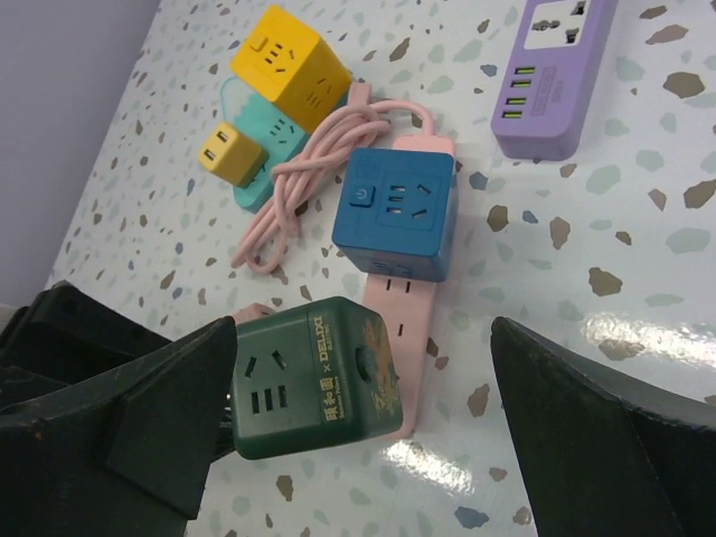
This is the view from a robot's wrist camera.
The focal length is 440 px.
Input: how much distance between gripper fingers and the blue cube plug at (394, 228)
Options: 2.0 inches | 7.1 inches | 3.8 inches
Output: 3.8 inches
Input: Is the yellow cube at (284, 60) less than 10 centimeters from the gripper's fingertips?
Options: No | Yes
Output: No
